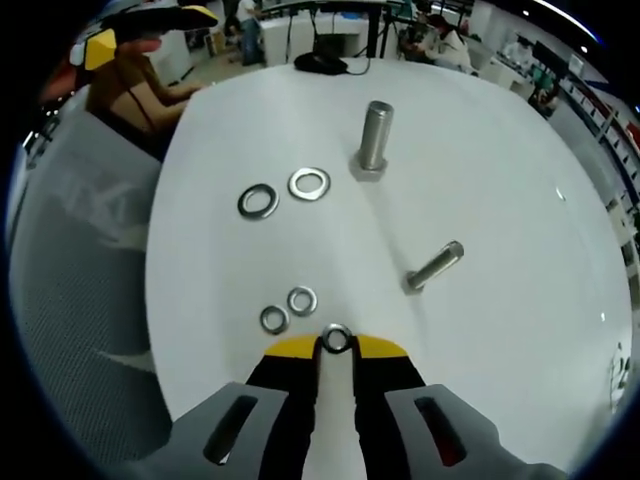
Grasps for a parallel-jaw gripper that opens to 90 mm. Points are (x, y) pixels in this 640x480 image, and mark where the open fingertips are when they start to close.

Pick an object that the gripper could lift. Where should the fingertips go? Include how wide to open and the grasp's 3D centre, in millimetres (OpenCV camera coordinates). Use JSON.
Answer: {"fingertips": [[344, 134], [403, 144]], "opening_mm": 47, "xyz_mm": [36, -81, 146]}

